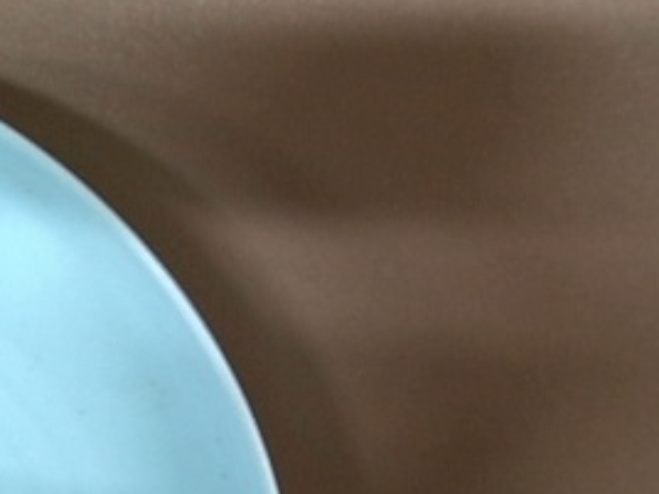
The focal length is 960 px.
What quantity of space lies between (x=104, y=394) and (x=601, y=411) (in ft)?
0.28

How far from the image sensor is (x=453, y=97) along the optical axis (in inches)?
5.88

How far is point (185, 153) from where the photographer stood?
0.507ft

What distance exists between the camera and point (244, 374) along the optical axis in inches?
6.39

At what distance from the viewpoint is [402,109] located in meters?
0.15

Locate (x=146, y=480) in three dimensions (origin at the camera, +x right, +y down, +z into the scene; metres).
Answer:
(-0.031, 0.040, 0.164)

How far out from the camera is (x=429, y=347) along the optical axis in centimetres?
15.9

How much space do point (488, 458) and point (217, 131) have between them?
0.07 meters

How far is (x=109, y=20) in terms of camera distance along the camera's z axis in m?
0.15

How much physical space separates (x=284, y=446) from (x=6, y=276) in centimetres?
5.5

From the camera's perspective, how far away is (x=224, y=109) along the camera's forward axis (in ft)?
0.50

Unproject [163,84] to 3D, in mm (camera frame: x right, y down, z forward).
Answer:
(-26, -26, 152)

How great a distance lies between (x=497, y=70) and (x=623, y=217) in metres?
0.03

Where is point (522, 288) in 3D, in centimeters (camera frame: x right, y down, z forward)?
(3.2, 0.7, 15.6)

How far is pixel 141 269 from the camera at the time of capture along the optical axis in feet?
0.48

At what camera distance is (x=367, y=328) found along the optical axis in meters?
0.16

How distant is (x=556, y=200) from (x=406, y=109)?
28mm

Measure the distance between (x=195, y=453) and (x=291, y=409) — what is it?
18mm
